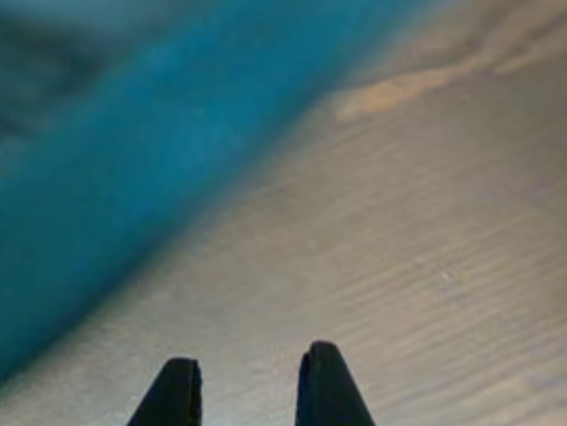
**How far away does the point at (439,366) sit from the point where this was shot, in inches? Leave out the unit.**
13.6

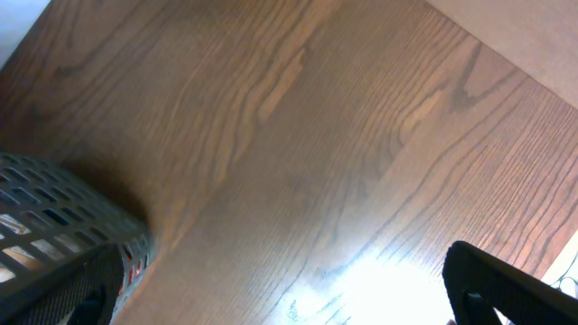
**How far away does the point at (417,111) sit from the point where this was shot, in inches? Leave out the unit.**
16.3

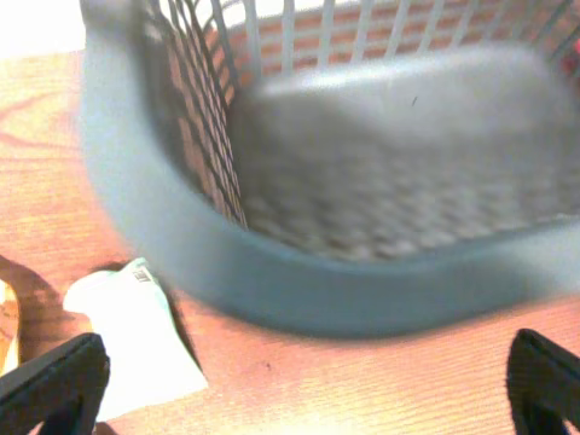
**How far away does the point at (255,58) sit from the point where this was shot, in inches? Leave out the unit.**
14.2

